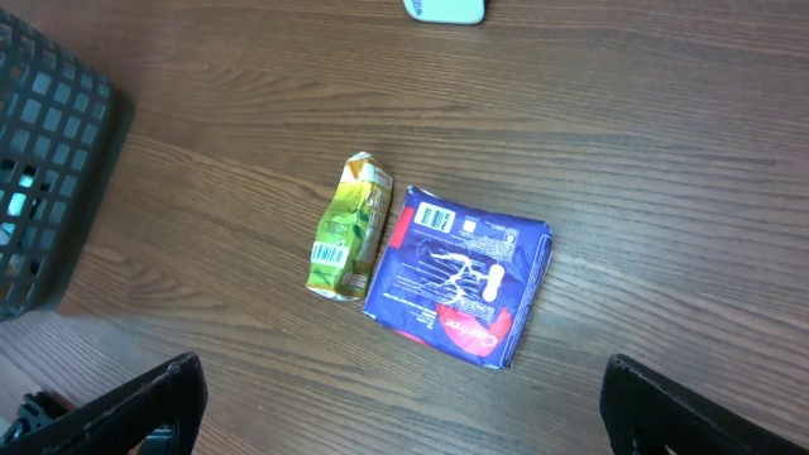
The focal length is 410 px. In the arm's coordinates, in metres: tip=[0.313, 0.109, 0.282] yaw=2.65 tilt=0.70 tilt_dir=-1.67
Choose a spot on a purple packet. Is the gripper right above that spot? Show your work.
Purple packet: pixel (468, 254)
Where the gripper would land: (496, 330)
Error right in the picture ~ -0.020 m
Error up in the picture ~ 0.058 m
Picture right, in the arm's axes = (cos(yaw), sin(yaw)) = (cos(2.65), sin(2.65)) = (-0.882, 0.472)
Picture up, in the arm's axes = (-sin(yaw), cos(yaw)) = (-0.472, -0.882)
Move = error right * picture right + error up * picture up = -0.020 * (-0.882, 0.472) + 0.058 * (-0.472, -0.882) = (-0.010, -0.061) m
Goal = tip + move = (0.313, 0.109) + (-0.010, -0.061) = (0.303, 0.048) m
Length of the move = sqrt((-0.010)**2 + (-0.061)**2) = 0.062 m
Lined up (within 0.02 m)? 0.062 >= 0.02, so no
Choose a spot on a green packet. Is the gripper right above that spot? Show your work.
Green packet: pixel (352, 221)
Where the gripper would land: (496, 330)
Error right in the picture ~ -0.128 m
Error up in the picture ~ 0.095 m
Picture right, in the arm's axes = (cos(yaw), sin(yaw)) = (cos(2.65), sin(2.65)) = (-0.882, 0.472)
Picture up, in the arm's axes = (-sin(yaw), cos(yaw)) = (-0.472, -0.882)
Move = error right * picture right + error up * picture up = -0.128 * (-0.882, 0.472) + 0.095 * (-0.472, -0.882) = (0.068, -0.144) m
Goal = tip + move = (0.313, 0.109) + (0.068, -0.144) = (0.381, -0.035) m
Length of the move = sqrt(0.068**2 + (-0.144)**2) = 0.159 m
Lined up (within 0.02 m)? 0.159 >= 0.02, so no
